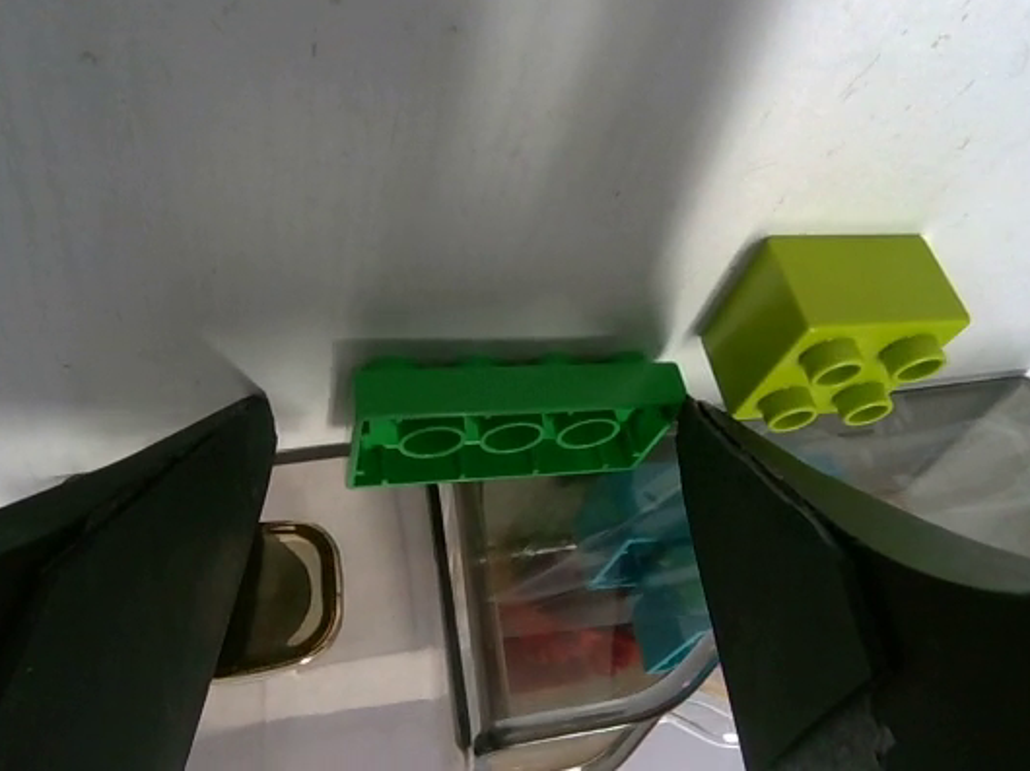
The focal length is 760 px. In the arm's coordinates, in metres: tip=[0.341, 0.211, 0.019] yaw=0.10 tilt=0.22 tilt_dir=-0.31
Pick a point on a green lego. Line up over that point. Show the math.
Green lego: at (514, 418)
Going straight down, the gripper lands at: (471, 400)
Gap right in the image ≈ 0.007 m
Gap up in the image ≈ 0.003 m
Image right, in the arm's axes = (cos(yaw), sin(yaw)) = (cos(0.10), sin(0.10)) = (0.995, 0.100)
Image up, in the arm's axes = (-sin(yaw), cos(yaw)) = (-0.100, 0.995)
Move = gap right * image right + gap up * image up = 0.007 * (0.995, 0.100) + 0.003 * (-0.100, 0.995) = (0.007, 0.004) m
Target = tip + move = (0.341, 0.211) + (0.007, 0.004) = (0.348, 0.215) m
Length of the move = sqrt(0.007^2 + 0.004^2) = 0.008 m
Lined up already (within 0.02 m)? 0.008 < 0.02, so yes
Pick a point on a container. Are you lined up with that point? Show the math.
Container: at (990, 441)
Going straight down, the gripper lands at: (471, 400)
Gap right in the image ≈ 0.123 m
Gap up in the image ≈ -0.033 m
Image right, in the arm's axes = (cos(yaw), sin(yaw)) = (cos(0.10), sin(0.10)) = (0.995, 0.100)
Image up, in the arm's axes = (-sin(yaw), cos(yaw)) = (-0.100, 0.995)
Move = gap right * image right + gap up * image up = 0.123 * (0.995, 0.100) + (-0.033) * (-0.100, 0.995) = (0.126, -0.021) m
Target = tip + move = (0.341, 0.211) + (0.126, -0.021) = (0.467, 0.190) m
Length of the move = sqrt(0.126^2 + (-0.021)^2) = 0.128 m
Lined up (within 0.02 m)? 0.128 >= 0.02, so no
